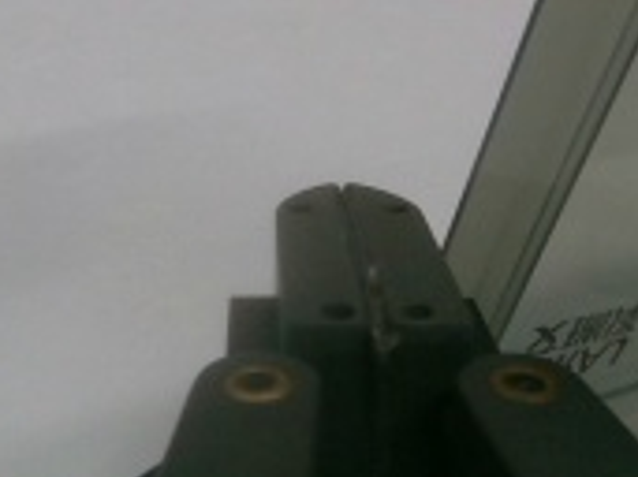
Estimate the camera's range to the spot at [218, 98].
192 mm
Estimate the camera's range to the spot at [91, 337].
157 mm
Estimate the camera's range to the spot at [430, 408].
79 mm
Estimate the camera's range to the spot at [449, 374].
79 mm
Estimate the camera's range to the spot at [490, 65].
234 mm
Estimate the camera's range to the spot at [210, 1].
203 mm
